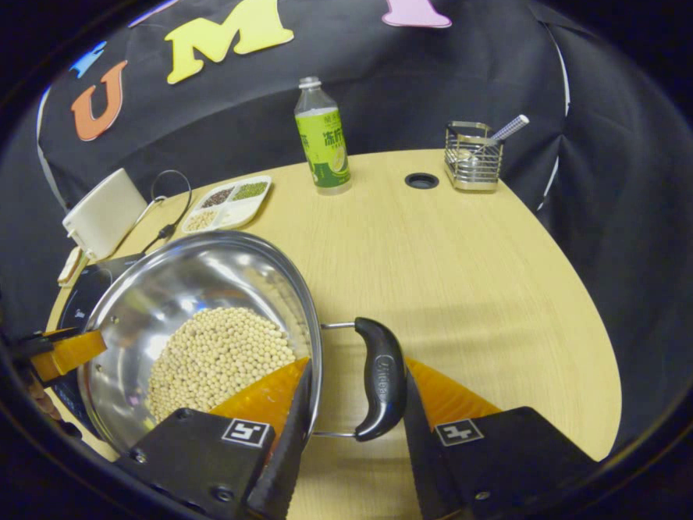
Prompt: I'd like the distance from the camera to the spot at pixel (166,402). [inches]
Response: 6.2 inches

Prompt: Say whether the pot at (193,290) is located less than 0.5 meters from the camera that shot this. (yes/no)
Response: Yes

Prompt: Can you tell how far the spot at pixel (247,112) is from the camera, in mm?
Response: 500 millimeters

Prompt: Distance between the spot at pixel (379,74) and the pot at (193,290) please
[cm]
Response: 62.8 centimeters

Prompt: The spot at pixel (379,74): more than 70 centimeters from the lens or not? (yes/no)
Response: No

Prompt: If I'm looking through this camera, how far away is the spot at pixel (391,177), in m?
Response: 0.410 meters

